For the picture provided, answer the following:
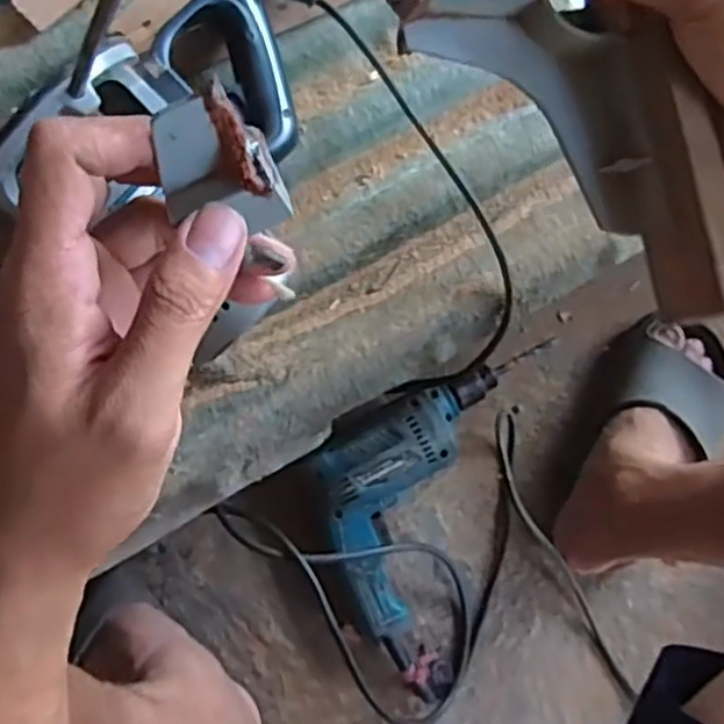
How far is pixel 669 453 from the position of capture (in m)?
0.759

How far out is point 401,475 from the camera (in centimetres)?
74.7

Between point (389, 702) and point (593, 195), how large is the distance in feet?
1.908

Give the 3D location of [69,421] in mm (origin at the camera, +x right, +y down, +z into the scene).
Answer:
(-82, 17, 207)

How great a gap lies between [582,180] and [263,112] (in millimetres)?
286

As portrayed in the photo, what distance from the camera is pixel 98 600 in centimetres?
67.8

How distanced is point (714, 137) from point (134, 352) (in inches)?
10.15

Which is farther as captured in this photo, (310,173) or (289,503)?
(289,503)

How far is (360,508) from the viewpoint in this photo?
752 millimetres

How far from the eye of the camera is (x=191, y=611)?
2.462 ft

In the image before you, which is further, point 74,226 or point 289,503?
point 289,503

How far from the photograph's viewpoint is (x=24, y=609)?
23.0 centimetres

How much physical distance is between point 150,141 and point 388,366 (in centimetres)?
42.5

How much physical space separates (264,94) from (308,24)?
0.357 ft

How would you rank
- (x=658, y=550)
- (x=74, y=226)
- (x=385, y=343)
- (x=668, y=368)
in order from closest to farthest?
(x=74, y=226), (x=385, y=343), (x=658, y=550), (x=668, y=368)

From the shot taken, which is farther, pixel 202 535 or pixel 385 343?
pixel 202 535

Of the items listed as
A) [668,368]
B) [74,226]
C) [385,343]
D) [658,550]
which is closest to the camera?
[74,226]

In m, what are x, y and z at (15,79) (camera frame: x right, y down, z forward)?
(-0.279, -0.226, 0.550)

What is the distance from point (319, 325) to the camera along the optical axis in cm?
62.1

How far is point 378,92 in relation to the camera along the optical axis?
0.620 meters

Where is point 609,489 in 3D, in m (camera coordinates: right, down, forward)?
(0.205, 0.102, 0.727)

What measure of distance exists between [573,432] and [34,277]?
0.708m

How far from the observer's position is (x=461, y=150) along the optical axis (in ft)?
2.129
